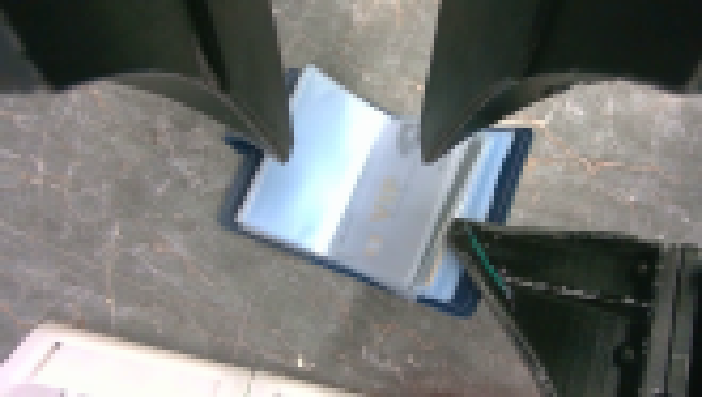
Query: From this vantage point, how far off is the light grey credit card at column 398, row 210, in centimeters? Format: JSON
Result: {"estimate_cm": 18.5}
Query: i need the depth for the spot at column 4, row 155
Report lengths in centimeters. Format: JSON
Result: {"estimate_cm": 21.4}
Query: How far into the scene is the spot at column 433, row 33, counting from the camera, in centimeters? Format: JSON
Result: {"estimate_cm": 22.4}
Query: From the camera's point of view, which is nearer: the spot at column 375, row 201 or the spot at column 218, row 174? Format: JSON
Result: {"estimate": "spot at column 375, row 201"}
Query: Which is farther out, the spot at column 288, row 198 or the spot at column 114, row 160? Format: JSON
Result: {"estimate": "spot at column 114, row 160"}
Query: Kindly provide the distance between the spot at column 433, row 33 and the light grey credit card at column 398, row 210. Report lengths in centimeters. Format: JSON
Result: {"estimate_cm": 12.0}
